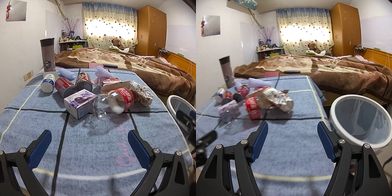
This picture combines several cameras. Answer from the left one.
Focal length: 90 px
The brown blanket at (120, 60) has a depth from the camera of 96.2 centimeters.
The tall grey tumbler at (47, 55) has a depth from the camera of 36.1 centimeters.
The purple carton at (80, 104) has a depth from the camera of 19.4 centimeters.
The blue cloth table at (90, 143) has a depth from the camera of 15.6 centimeters.
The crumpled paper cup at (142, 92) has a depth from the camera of 23.8 centimeters.
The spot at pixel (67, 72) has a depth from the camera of 37.9 centimeters.
